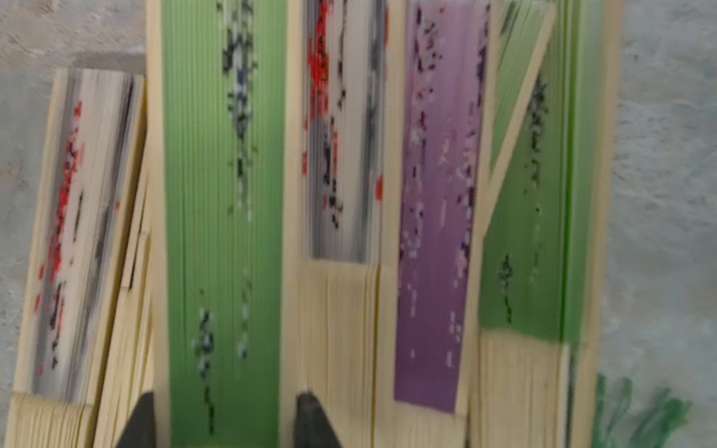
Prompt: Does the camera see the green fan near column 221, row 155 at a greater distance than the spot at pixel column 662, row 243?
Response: no

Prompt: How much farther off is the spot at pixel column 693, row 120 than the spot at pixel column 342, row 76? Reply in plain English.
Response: About 0.061 m further away.

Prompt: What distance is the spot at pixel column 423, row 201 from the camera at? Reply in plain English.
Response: Around 0.151 m.

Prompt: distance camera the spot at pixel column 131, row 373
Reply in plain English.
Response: Roughly 0.162 m.

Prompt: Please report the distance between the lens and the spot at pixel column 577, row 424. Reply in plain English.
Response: 0.174 m.

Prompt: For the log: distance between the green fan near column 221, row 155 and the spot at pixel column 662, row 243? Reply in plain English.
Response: Roughly 0.174 m.

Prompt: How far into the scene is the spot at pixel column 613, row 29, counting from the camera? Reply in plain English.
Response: Roughly 0.186 m from the viewpoint.

